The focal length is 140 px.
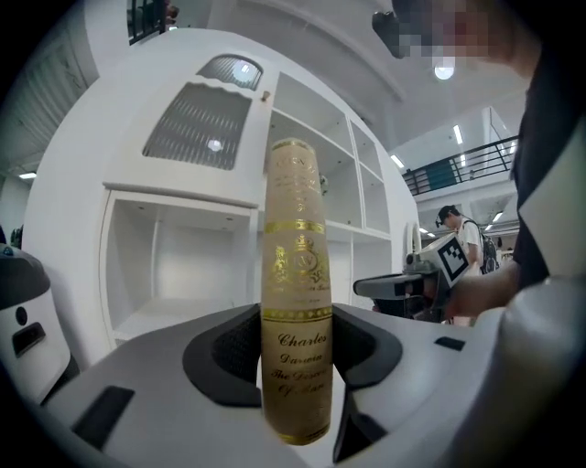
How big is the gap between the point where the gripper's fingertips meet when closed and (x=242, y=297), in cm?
19.6

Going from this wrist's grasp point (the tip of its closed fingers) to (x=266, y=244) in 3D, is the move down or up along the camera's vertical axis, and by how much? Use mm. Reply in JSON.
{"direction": "up", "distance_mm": 47}

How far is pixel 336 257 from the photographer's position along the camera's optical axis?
75.8cm

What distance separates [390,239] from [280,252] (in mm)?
726

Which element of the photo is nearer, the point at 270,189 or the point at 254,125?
the point at 270,189

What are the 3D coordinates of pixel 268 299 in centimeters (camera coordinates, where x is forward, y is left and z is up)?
(9.4, 1.8, -4.7)

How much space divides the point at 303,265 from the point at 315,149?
0.529 m

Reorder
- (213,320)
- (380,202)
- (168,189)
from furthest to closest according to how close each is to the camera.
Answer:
(380,202), (168,189), (213,320)

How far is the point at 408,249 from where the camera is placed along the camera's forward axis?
1.253m

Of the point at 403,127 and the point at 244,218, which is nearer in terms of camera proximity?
the point at 244,218

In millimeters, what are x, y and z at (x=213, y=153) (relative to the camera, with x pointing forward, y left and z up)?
(222, 154, 160)

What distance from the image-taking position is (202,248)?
1.303 ft

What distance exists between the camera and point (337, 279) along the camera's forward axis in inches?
29.35

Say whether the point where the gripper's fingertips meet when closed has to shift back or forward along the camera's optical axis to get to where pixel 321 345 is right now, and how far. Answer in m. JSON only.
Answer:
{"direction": "back", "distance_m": 0.025}

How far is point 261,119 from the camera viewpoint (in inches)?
10.97

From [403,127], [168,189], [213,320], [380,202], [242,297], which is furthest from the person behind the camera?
[403,127]

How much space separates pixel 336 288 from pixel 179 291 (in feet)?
2.380

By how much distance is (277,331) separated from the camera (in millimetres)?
86

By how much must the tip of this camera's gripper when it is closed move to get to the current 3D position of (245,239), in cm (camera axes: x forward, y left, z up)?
(15.0, 10.1, 4.5)

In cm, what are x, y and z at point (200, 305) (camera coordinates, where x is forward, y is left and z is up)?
(33.0, 27.1, -20.4)

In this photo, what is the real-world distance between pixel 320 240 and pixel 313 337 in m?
0.070

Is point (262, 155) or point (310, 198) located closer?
point (310, 198)

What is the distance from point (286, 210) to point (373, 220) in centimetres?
75.8

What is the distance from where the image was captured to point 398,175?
1.593m

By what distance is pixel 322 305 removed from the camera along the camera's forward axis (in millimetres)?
89

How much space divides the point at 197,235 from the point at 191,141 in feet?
0.943

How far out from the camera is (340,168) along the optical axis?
22.79 inches
